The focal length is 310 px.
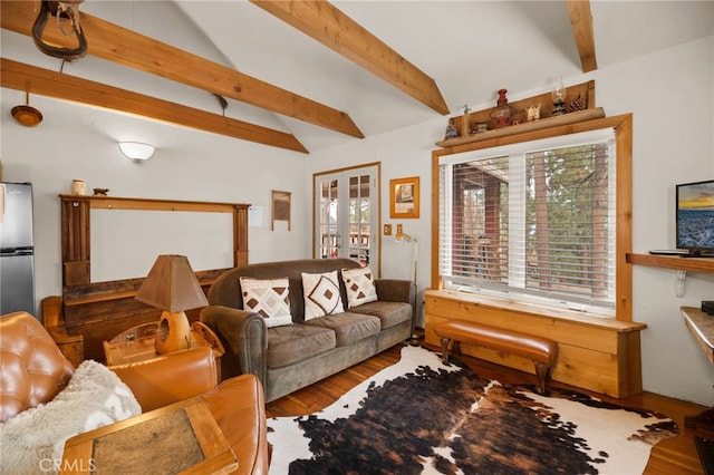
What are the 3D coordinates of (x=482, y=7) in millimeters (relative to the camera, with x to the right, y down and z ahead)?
(958, -1759, 2393)

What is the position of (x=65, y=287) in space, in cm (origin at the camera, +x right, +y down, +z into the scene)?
(-286, 49, 307)

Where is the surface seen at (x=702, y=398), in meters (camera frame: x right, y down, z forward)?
(2.40, 1.12, 2.18)

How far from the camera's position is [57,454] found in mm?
861

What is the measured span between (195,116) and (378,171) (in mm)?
2428

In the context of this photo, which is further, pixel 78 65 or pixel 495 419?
pixel 78 65

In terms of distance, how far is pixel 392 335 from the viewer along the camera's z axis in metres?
3.18

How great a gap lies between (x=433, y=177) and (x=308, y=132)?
2203 mm

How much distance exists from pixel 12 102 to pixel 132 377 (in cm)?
321

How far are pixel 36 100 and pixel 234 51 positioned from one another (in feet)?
6.28

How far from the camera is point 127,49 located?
103 inches

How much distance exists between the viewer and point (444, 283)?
11.9 feet

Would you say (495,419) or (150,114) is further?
(150,114)

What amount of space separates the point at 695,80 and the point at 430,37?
1917 mm

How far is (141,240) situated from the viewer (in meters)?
3.56

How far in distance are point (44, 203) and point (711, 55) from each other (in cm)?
553

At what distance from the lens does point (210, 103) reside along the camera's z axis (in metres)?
4.09

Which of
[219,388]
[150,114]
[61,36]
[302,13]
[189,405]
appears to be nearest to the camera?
[189,405]

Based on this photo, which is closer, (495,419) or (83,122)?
(495,419)

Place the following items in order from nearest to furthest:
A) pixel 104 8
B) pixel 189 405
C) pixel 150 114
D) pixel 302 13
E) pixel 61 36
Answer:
pixel 189 405, pixel 302 13, pixel 61 36, pixel 104 8, pixel 150 114

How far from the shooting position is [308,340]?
2.36 metres

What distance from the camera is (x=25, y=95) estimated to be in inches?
115

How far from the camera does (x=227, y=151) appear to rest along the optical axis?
4266 mm
